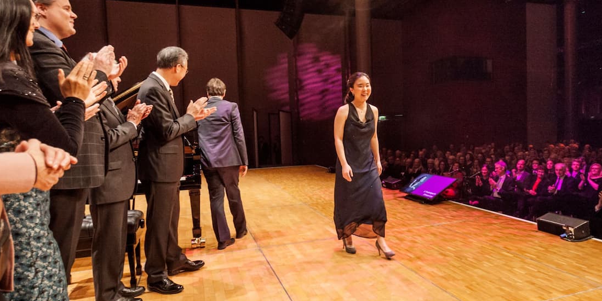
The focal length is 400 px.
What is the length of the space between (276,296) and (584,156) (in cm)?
596

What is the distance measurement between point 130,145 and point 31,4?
1.32 meters

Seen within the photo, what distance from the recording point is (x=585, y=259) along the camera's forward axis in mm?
2960

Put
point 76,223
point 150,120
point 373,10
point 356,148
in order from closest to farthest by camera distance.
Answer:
point 76,223 < point 150,120 < point 356,148 < point 373,10

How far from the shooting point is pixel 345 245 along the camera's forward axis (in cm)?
351

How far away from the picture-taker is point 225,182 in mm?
3900

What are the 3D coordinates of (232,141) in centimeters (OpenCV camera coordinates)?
(-63, -9, 389)

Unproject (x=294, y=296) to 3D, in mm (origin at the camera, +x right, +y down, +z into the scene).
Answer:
(-29, 969, 2667)

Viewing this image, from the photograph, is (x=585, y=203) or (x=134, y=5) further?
(x=134, y=5)

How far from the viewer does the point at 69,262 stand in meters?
1.81

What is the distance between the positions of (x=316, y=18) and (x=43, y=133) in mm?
10764

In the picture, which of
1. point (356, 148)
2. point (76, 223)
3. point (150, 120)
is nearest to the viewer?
point (76, 223)

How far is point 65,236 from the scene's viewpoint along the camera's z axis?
1.75 metres

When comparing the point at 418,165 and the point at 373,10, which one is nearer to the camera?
the point at 418,165

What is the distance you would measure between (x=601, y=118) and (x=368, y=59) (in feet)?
19.5

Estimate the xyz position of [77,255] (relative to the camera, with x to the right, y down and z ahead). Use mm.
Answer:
(-1545, 735, 3007)

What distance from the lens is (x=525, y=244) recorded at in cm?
344

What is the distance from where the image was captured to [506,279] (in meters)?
2.68

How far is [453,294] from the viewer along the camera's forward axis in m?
2.51

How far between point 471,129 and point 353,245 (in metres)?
7.22

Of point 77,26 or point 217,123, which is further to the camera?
point 77,26

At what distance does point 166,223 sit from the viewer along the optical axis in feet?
9.12

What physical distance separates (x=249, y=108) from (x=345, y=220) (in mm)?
7974
